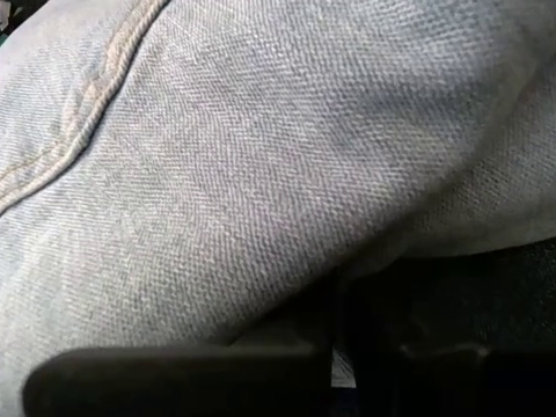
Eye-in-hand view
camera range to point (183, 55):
3.2 inches
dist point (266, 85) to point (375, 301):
1.9 inches
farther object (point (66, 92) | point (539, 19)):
Point (66, 92)
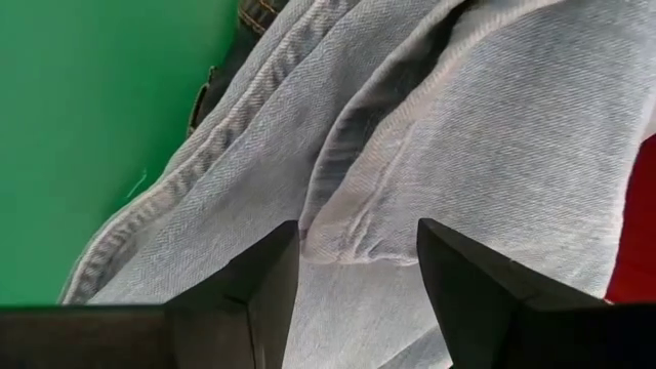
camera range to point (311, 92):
4.6 inches
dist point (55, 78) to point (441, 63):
6.1 inches
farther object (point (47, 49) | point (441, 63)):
Point (47, 49)
